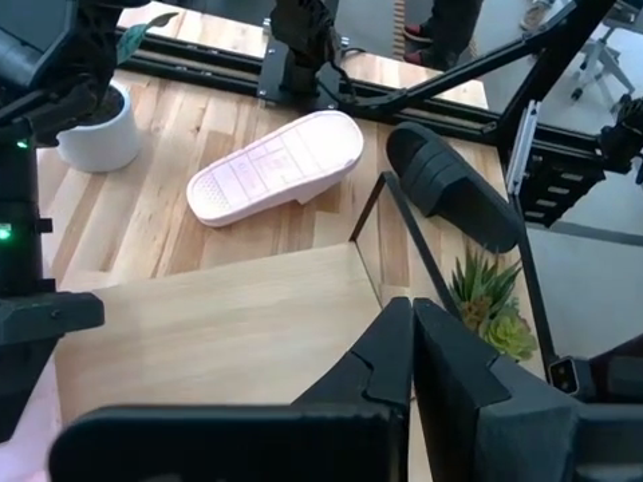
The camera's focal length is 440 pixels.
Work out how far the pale pink slide at [6, 459] is from the black slide at [449, 192]. I need it in inches. Roughly is fine. Approximately 20 in.
Would the black slide at [449, 192] go between two walls 6 in apart? Yes.
Of the two, the black slide at [449, 192] and the pale pink slide at [6, 459], which one is farther back? The black slide.
The black slide at [449, 192]: how long? I need it in inches. Roughly is fine. Approximately 9 in.
